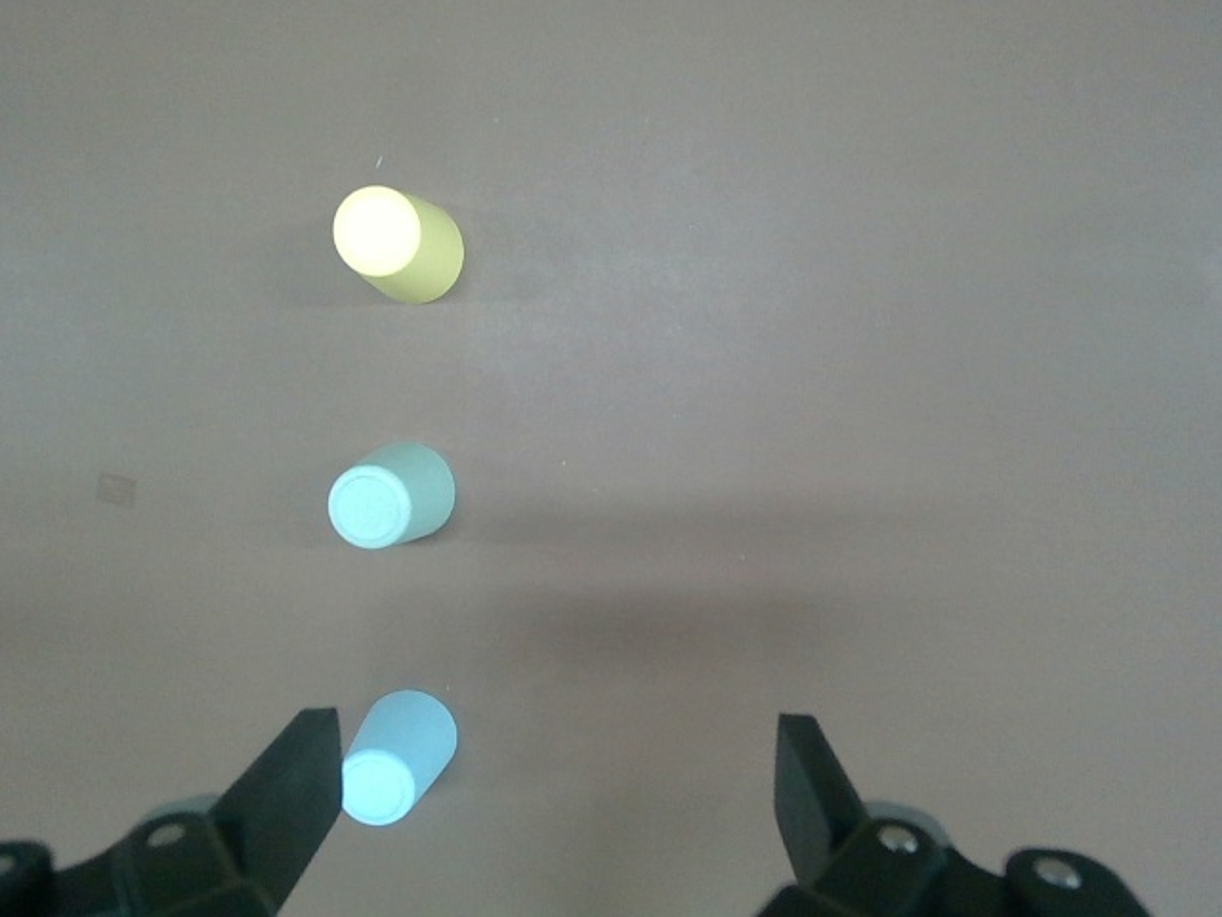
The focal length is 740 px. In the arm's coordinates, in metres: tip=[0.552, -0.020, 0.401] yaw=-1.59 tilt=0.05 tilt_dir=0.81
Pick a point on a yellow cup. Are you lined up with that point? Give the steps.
Yellow cup: at (396, 237)
Going straight down, the gripper lands at: (616, 495)
Gap right in the image ≈ -0.135 m
Gap up in the image ≈ 0.177 m
Image right, in the arm's axes = (cos(yaw), sin(yaw)) = (cos(-1.59), sin(-1.59)) = (-0.019, -1.000)
Image up, in the arm's axes = (-sin(yaw), cos(yaw)) = (1.000, -0.019)
Move = gap right · image right + gap up · image up = -0.135 · (-0.019, -1.000) + 0.177 · (1.000, -0.019) = (0.180, 0.132) m
New position = tip + move = (0.552, -0.020) + (0.180, 0.132) = (0.732, 0.112) m
Length of the move = √(0.180² + 0.132²) = 0.223 m
Lined up (within 0.02 m)? 0.223 ≥ 0.02, so no
